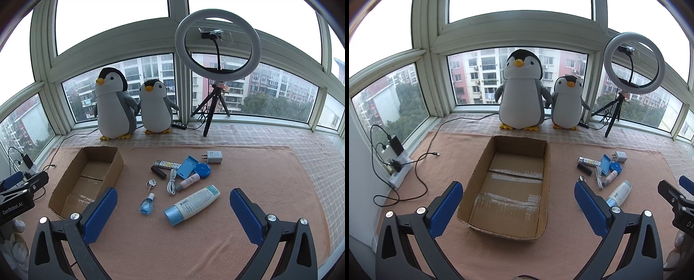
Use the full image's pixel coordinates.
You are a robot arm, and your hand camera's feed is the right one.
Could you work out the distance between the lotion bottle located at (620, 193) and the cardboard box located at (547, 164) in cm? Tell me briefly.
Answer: It comes to 22.9 cm.
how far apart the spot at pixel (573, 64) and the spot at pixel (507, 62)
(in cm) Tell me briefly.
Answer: Looks like 27.9 cm.
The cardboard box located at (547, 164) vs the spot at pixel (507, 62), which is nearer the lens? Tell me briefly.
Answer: The cardboard box located at (547, 164) is closer.
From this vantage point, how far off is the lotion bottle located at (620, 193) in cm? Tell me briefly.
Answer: About 26.6 cm.
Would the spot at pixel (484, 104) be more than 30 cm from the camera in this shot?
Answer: Yes
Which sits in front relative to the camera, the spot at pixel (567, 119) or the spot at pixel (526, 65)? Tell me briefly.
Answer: Pretty sure it's the spot at pixel (526, 65).
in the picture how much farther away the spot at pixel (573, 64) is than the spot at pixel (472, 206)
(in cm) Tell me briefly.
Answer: Depth difference is 17.7 cm.
